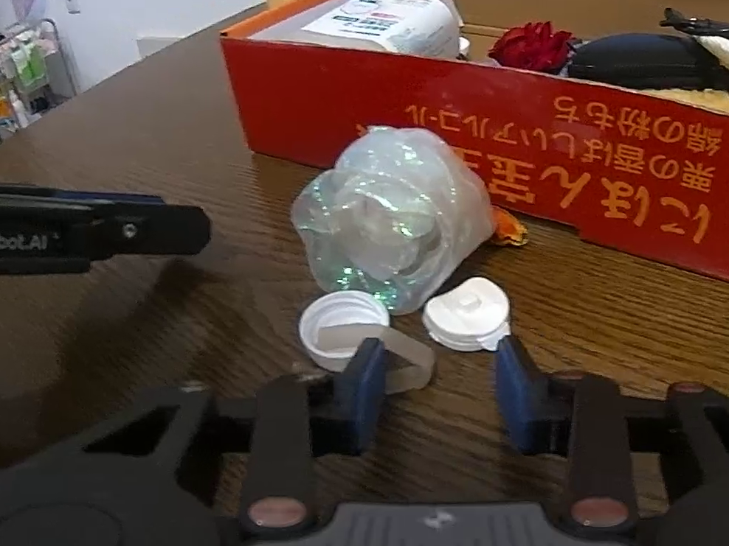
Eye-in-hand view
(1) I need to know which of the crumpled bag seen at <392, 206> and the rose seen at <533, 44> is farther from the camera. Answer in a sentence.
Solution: Of the crumpled bag seen at <392, 206> and the rose seen at <533, 44>, the one farther from the camera is the rose.
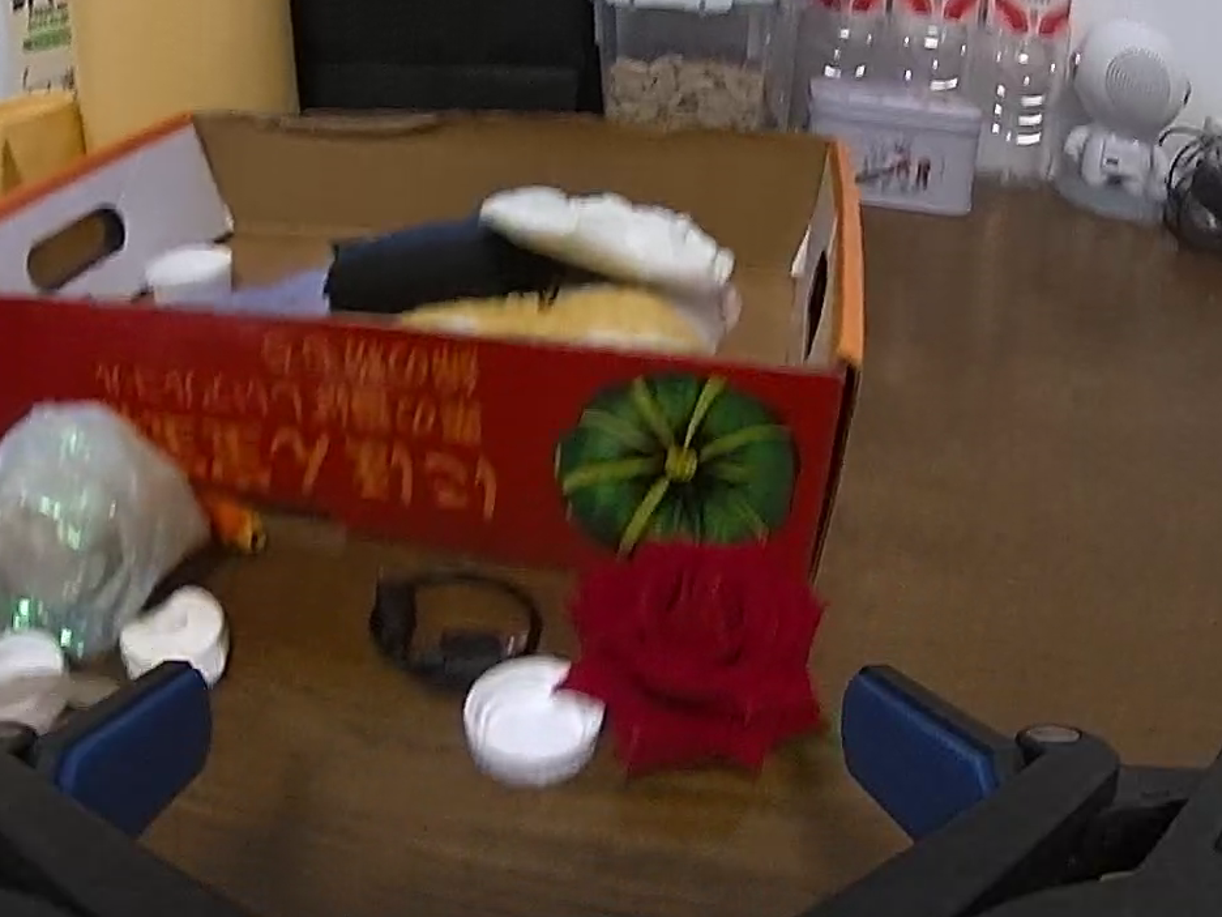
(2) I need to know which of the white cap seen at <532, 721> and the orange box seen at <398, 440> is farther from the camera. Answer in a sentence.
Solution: Of the white cap seen at <532, 721> and the orange box seen at <398, 440>, the one farther from the camera is the orange box.
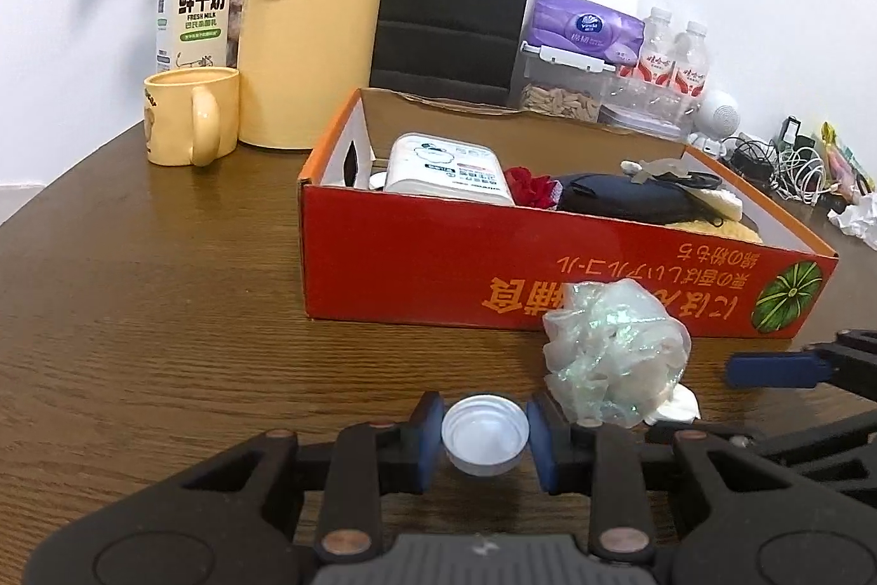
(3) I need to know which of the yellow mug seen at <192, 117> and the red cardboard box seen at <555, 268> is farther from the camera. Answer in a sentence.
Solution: Of the yellow mug seen at <192, 117> and the red cardboard box seen at <555, 268>, the one farther from the camera is the yellow mug.
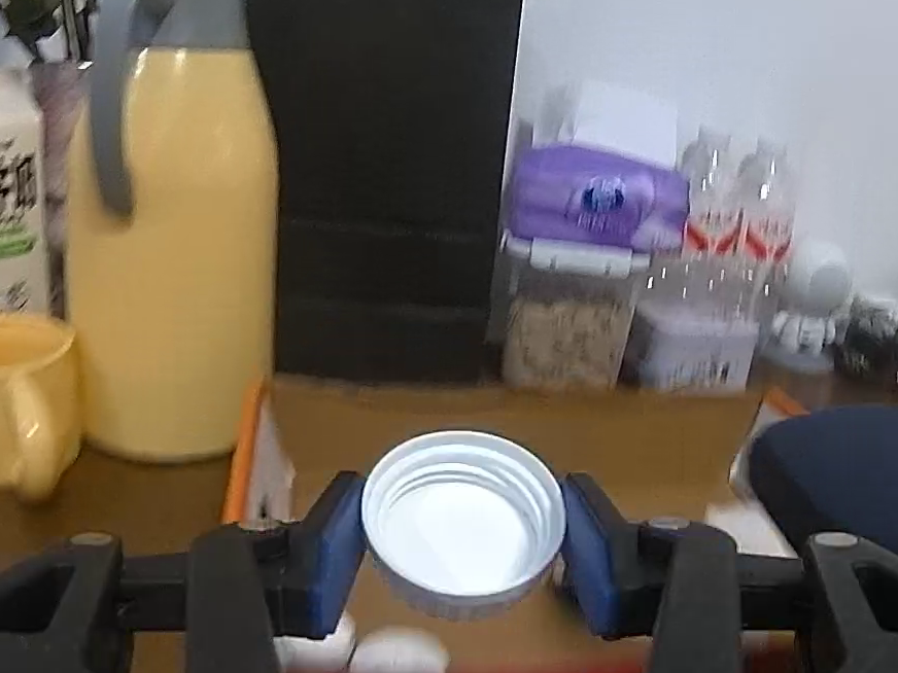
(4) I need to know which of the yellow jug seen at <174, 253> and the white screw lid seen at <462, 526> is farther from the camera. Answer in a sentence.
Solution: Of the yellow jug seen at <174, 253> and the white screw lid seen at <462, 526>, the one farther from the camera is the yellow jug.
